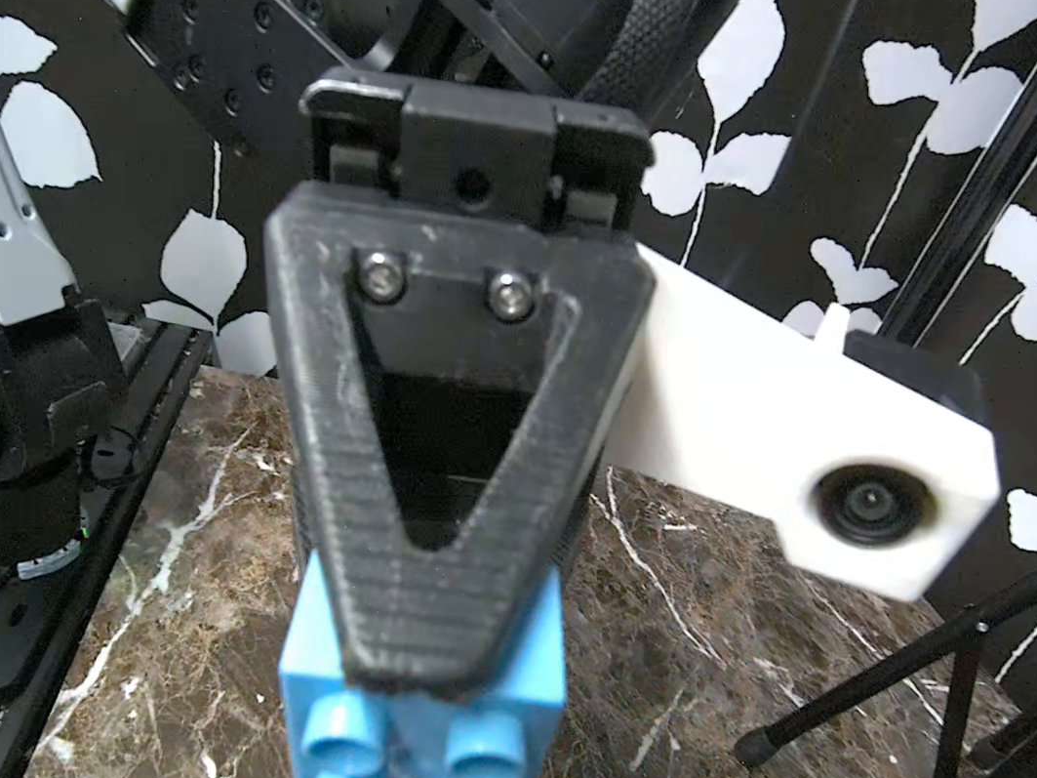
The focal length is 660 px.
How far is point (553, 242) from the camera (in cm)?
11.3
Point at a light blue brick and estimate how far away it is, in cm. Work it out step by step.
Pixel: (463, 757)
Edge pixels: (283, 694), (561, 713)
Apparent span = √((561 - 283)² + (713 - 694)²) = 279 px
Real span ≈ 3.3 cm
Depth = focal length · real span / apparent span = 660 · 3.3 / 279 = 7.8 cm
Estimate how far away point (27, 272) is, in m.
0.31
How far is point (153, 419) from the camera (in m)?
0.54
